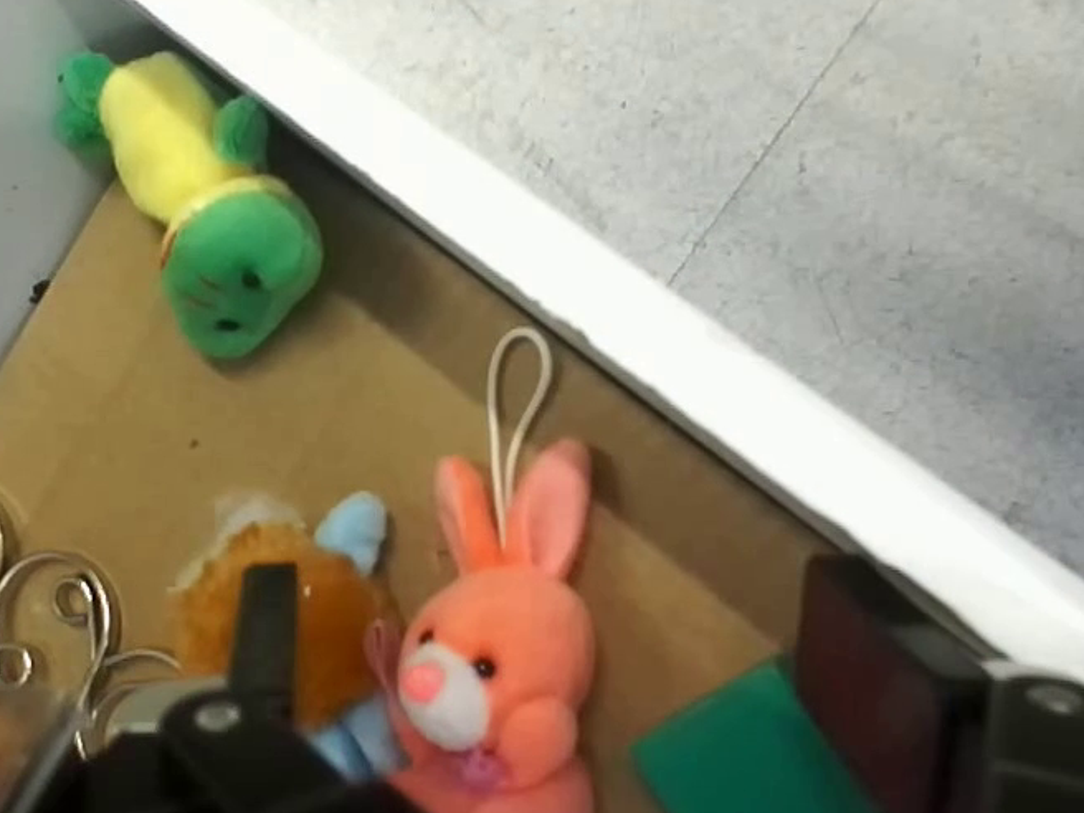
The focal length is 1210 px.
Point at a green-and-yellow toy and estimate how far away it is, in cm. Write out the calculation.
Position in the image: (185, 136)
Opposite edges: (124, 64), (283, 317)
Size in pixels = √((283 − 124)² + (317 − 64)²) = 299 px
Real size ≈ 5.8 cm
Depth = focal length × real size ÷ size in pixels = 1210 × 5.8 ÷ 299 = 23.5 cm
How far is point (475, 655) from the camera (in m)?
0.205
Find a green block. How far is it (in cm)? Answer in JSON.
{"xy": [744, 772], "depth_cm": 20.6}
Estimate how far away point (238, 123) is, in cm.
22.8
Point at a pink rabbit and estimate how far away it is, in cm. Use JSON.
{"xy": [486, 673], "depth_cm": 20.6}
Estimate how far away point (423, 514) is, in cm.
23.7
